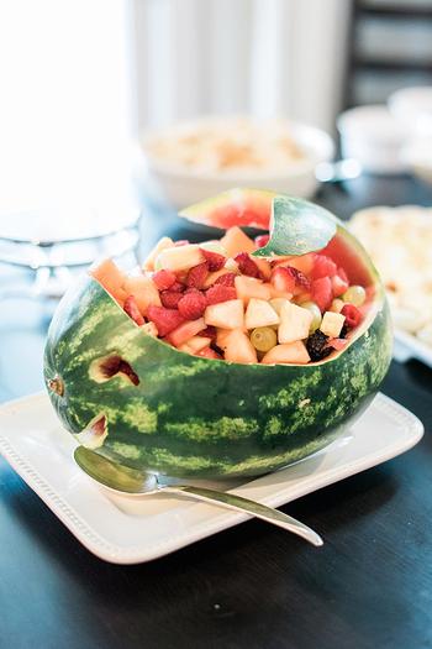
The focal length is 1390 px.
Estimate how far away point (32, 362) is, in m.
1.588
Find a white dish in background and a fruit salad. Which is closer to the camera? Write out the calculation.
White dish in background: pixel (216, 182), depth ≈ 199.4 cm
Fruit salad: pixel (240, 301), depth ≈ 125.1 cm
Depths: 125.1 < 199.4
Closer to the camera: fruit salad
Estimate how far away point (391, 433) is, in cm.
136.6
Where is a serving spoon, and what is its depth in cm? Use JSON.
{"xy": [200, 493], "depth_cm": 125.0}
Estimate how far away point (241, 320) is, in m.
1.242
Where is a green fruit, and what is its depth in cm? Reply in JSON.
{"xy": [205, 392], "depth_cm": 120.5}
